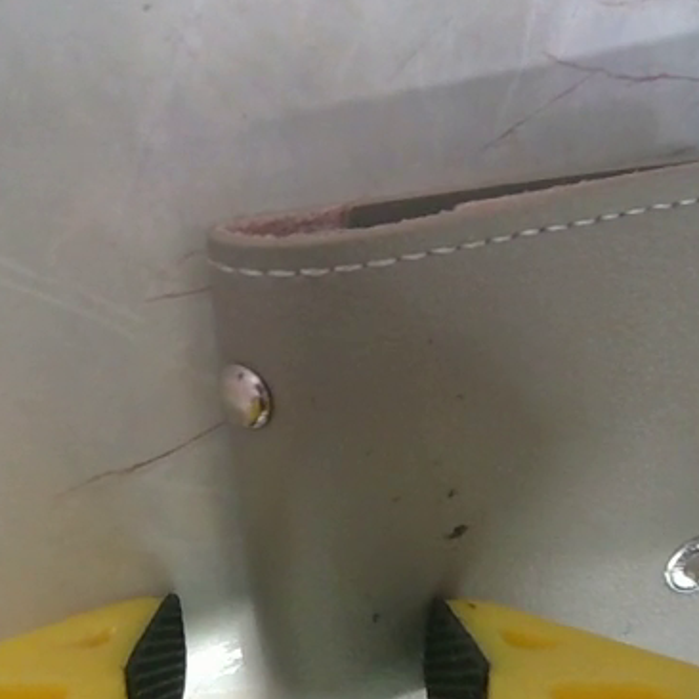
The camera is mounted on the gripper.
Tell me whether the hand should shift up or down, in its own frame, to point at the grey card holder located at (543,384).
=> Up.
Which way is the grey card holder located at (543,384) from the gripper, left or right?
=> Right.
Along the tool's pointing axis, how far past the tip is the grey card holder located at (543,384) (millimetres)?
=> Approximately 5 millimetres.
